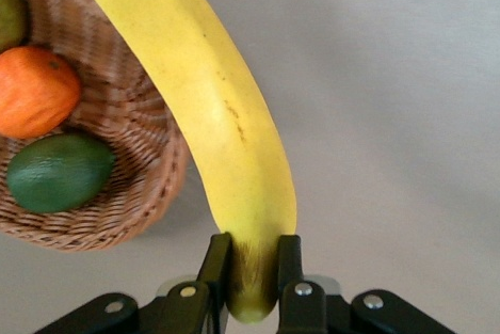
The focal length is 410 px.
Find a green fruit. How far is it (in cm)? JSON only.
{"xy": [59, 172], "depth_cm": 32.7}
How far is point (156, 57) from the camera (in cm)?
12.8
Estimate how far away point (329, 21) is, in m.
0.340
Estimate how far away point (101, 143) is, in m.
0.357
